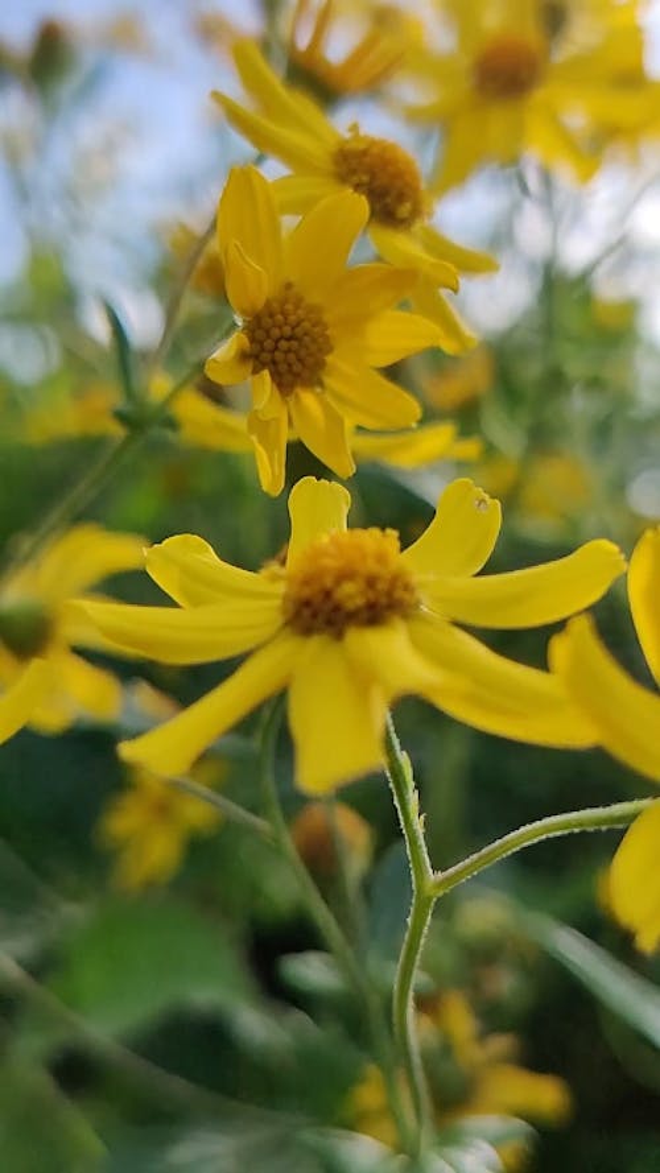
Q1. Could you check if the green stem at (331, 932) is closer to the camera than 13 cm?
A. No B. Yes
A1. A.

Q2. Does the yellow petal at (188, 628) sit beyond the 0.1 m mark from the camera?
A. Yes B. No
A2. A.

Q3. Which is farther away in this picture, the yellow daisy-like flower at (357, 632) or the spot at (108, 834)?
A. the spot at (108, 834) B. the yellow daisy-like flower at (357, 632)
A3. A.

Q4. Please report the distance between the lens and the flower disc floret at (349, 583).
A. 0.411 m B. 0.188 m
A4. B.

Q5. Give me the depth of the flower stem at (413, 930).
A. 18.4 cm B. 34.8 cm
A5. A.

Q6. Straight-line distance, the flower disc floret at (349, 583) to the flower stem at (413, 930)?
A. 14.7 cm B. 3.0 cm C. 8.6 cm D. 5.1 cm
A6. B.

